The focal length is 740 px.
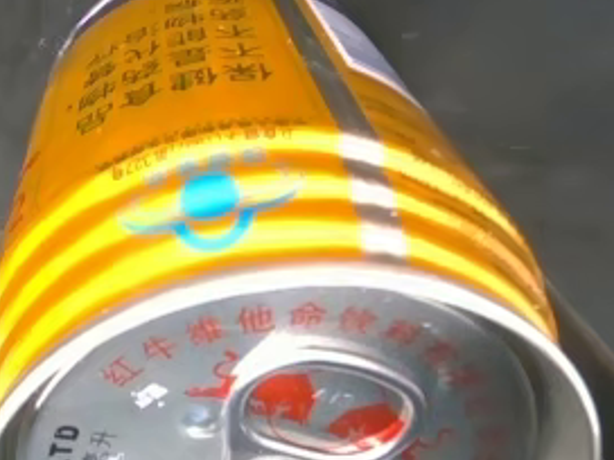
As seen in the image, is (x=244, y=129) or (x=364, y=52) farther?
(x=364, y=52)

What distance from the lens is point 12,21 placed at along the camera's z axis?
15.4 cm

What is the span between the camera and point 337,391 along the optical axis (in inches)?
3.04

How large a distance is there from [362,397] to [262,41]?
0.045m

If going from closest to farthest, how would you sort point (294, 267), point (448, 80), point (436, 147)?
point (294, 267)
point (436, 147)
point (448, 80)

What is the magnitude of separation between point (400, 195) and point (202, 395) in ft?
0.092

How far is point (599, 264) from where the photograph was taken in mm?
206

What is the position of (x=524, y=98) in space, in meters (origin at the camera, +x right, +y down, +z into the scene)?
(0.049, -0.030, 0.180)

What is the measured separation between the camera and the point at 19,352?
67mm

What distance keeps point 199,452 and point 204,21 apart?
0.185 ft

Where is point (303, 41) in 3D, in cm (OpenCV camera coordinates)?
(-0.1, -2.4, 9.6)

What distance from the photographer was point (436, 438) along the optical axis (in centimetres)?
8.3

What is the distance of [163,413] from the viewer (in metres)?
0.074

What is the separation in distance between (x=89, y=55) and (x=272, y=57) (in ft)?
0.102

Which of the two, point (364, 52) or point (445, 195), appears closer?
point (445, 195)

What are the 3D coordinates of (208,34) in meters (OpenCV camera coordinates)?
(-0.013, -0.025, 0.095)

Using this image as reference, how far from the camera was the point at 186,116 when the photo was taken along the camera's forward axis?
0.258 ft

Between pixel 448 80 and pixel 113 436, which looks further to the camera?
pixel 448 80

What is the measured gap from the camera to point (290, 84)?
0.084 meters

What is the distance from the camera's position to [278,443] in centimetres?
7.9

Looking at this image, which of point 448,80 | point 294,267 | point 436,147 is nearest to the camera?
point 294,267
